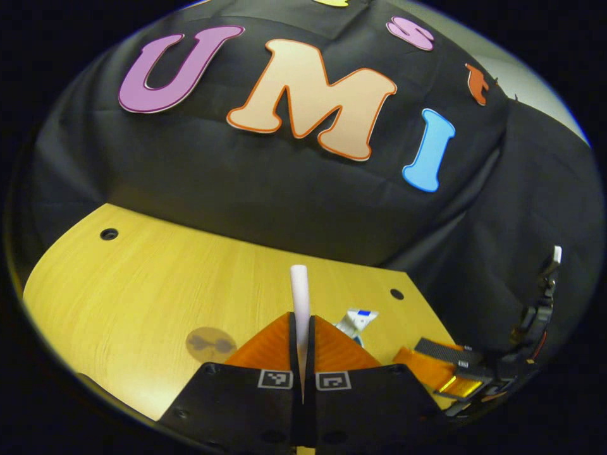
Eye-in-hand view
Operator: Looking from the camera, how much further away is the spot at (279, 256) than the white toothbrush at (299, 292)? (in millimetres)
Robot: 432
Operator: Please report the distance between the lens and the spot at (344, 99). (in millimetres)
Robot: 363
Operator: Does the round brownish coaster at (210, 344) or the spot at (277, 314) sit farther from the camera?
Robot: spot at (277, 314)
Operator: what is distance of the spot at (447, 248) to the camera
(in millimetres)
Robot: 680
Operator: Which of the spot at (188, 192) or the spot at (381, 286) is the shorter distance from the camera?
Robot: spot at (188, 192)
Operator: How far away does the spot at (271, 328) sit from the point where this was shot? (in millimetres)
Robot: 113
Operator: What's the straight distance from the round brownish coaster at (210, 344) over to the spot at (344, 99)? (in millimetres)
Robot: 613
